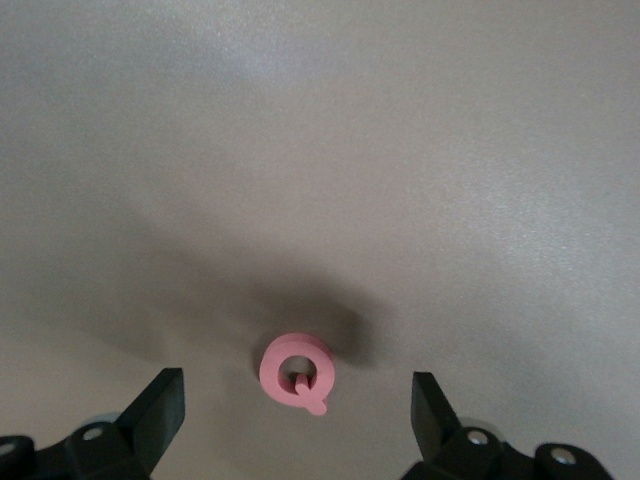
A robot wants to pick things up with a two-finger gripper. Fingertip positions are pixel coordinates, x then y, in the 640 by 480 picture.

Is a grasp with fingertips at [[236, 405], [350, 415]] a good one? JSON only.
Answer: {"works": false, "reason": "slips"}

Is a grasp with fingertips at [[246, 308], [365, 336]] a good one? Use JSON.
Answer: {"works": false, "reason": "slips"}

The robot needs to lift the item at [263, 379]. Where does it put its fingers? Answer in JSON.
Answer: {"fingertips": [[238, 363], [357, 375]]}

